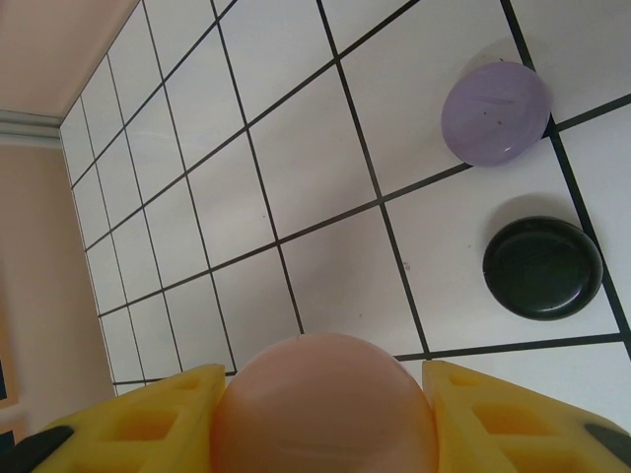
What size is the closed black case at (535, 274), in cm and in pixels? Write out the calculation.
Physical size ≈ 4.9 cm
Edge pixels: (504, 306), (581, 229)
Apparent size = √((581 − 504)² + (306 − 229)²) = 109 px
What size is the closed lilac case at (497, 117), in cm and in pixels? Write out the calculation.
Physical size ≈ 4.7 cm
Edge pixels: (470, 72), (520, 155)
Apparent size = √((520 − 470)² + (155 − 72)²) = 97 px
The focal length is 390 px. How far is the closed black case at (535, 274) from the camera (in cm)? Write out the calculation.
Distance = focal length × physical size / apparent size = 390 × 4.9 / 109 = 17.5 cm
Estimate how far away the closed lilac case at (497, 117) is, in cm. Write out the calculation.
Distance = focal length × physical size / apparent size = 390 × 4.7 / 97 = 18.9 cm
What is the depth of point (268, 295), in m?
0.325
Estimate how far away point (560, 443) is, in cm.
5.7
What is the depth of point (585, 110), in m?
0.175
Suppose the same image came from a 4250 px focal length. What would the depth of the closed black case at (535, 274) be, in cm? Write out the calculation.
Distance = focal length × physical size / apparent size = 4250 × 4.9 / 109 = 191.1 cm
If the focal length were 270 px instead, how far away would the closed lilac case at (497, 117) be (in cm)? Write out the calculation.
Distance = focal length × physical size / apparent size = 270 × 4.7 / 97 = 13.1 cm
